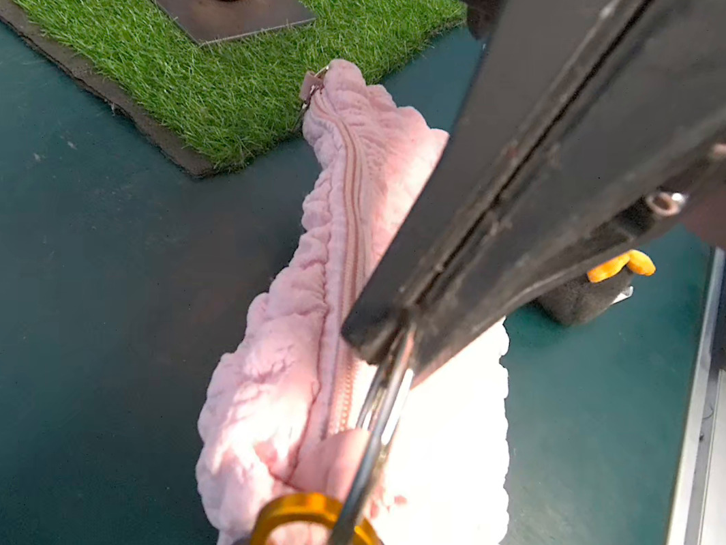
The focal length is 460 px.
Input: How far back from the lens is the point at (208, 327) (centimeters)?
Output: Around 25.0 centimeters.
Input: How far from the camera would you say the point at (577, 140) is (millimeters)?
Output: Around 76 millimeters.
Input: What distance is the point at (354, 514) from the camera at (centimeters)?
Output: Around 8.0 centimeters.
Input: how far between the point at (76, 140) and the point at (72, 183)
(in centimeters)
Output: Around 3.6 centimeters.
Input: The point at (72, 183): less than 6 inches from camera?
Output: Nope.
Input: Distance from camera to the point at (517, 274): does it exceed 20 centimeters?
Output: Nope.
